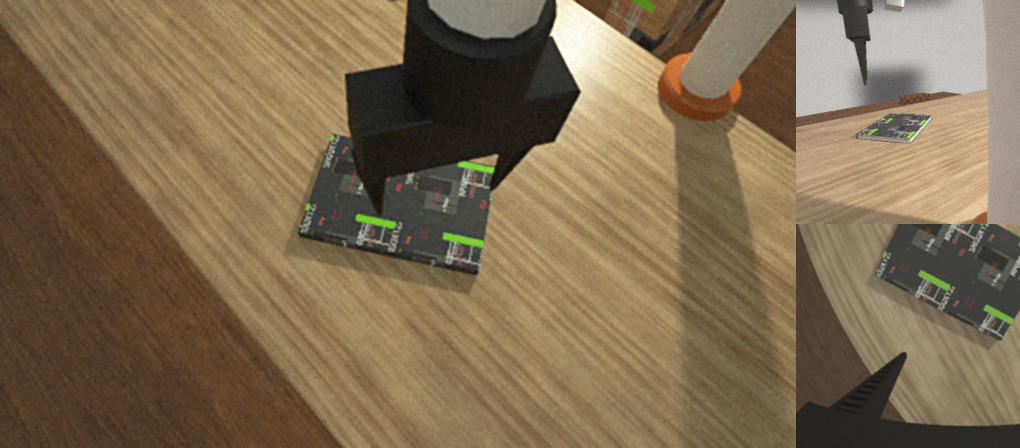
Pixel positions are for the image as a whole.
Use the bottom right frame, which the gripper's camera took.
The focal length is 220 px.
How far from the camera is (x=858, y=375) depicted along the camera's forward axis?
61.03 inches

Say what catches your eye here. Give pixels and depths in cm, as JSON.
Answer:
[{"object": "book", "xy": [961, 263], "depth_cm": 23.2}]

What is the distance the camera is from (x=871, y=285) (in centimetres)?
28.4

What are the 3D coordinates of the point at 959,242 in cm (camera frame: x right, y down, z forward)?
(5.7, -10.7, 22.4)

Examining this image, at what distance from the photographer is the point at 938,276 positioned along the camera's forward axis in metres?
0.24

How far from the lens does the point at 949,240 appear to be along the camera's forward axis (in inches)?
8.90

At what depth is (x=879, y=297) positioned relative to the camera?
286 millimetres

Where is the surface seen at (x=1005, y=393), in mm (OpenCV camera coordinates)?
(138, 89, 287)

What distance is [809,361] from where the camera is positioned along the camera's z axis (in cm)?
165.5

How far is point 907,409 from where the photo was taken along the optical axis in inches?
13.39

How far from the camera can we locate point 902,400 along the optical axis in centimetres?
33.5
